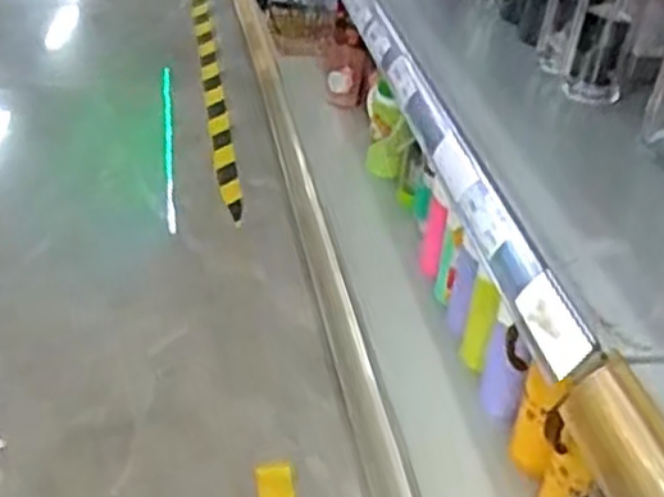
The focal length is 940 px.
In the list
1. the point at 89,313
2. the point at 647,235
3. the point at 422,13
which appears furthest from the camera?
the point at 422,13

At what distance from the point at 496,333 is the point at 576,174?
202 mm

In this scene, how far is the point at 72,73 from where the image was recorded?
1957 millimetres

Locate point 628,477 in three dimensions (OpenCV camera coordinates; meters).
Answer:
(0.210, 0.161, 0.676)

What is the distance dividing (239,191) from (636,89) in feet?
2.545

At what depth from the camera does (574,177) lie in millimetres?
1037

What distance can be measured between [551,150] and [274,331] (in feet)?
1.616

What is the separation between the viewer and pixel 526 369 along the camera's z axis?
94.3 cm

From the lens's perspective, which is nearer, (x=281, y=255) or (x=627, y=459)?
(x=627, y=459)

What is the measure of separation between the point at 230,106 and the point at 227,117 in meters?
0.041

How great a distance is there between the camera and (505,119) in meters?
1.229

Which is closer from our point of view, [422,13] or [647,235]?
[647,235]

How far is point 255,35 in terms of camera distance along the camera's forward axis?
2067mm

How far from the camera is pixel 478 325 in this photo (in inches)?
42.87

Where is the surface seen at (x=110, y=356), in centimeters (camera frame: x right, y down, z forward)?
(-28.2, 13.7, 119.9)

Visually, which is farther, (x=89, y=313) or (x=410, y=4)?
(x=410, y=4)

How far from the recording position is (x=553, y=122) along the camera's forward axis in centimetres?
110.4

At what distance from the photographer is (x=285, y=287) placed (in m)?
1.415

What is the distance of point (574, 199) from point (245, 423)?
47.7 cm

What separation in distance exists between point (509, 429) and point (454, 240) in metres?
0.260

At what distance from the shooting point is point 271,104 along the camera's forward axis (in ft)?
5.364

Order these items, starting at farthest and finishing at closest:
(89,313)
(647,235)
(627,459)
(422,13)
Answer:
(422,13) → (89,313) → (647,235) → (627,459)

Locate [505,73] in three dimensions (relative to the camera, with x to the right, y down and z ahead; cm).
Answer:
(23.4, -23.7, 126.3)
